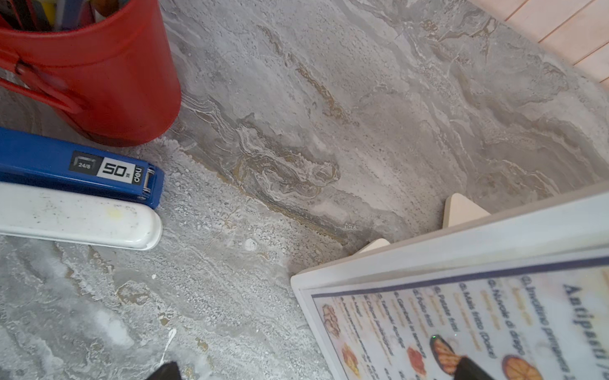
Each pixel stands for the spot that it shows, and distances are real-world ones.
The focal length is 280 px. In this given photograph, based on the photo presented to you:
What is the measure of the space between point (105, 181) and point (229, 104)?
0.388ft

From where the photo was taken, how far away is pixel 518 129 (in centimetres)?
35.6

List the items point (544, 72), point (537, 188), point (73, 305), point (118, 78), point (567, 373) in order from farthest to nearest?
point (544, 72)
point (537, 188)
point (73, 305)
point (118, 78)
point (567, 373)

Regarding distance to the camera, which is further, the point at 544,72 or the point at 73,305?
the point at 544,72

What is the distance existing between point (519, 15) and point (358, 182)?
0.368 metres

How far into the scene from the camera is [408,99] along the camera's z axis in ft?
1.049

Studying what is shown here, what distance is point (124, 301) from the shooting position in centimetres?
20.8

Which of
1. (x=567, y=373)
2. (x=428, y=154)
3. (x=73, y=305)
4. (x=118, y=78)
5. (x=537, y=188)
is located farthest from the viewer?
(x=537, y=188)

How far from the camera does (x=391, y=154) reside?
298mm

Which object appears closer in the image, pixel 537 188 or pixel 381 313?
pixel 381 313

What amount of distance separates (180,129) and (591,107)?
55.8cm

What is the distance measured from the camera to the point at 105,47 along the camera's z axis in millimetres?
147

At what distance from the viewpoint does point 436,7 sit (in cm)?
36.3

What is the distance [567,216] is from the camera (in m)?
0.096

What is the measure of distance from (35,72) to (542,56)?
54.9cm

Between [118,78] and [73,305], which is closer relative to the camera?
[118,78]

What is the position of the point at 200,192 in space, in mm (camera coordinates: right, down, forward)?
(-87, 3, 240)

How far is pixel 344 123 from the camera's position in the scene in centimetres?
29.2

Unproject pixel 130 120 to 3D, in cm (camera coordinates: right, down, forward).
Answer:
(-12.2, -4.5, 20.6)

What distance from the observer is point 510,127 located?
1.158 ft

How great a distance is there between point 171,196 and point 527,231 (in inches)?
9.25

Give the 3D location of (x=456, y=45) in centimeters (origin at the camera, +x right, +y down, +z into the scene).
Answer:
(19.2, -16.9, 35.8)

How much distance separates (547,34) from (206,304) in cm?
57.1
